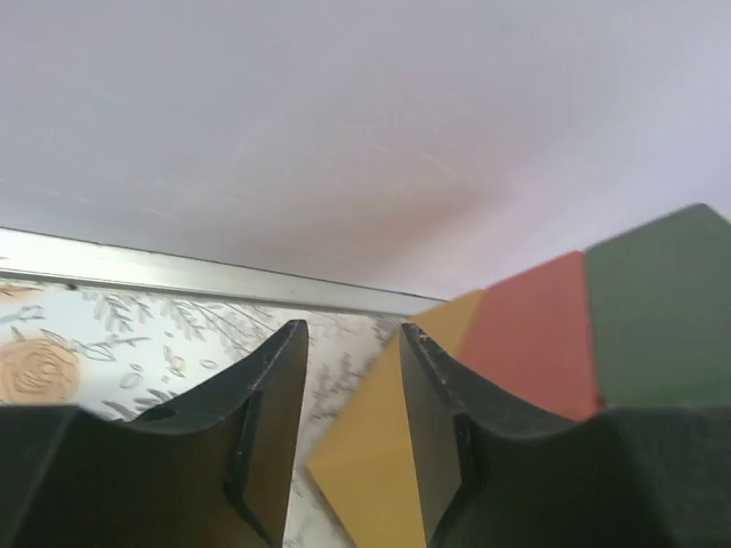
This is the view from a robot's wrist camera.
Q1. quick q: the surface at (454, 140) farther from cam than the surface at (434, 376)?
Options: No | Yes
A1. Yes

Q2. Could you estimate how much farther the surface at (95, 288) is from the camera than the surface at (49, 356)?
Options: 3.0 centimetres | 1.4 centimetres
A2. 3.0 centimetres

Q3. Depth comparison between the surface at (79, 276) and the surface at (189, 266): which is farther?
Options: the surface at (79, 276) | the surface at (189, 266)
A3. the surface at (189, 266)

